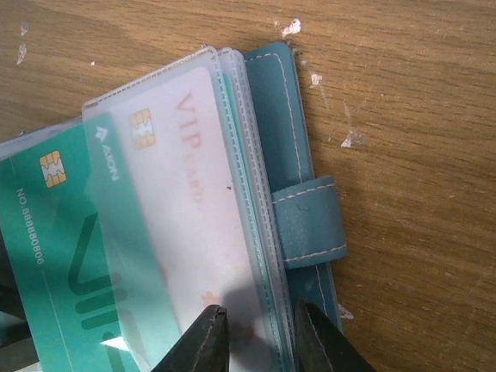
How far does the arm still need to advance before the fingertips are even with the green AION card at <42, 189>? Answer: About 1.3 inches
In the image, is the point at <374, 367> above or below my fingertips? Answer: Below
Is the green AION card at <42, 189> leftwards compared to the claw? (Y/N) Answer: Y
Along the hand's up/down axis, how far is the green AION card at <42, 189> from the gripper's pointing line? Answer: Up: 1.1 inches
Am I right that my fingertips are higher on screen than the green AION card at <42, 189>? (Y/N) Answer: N
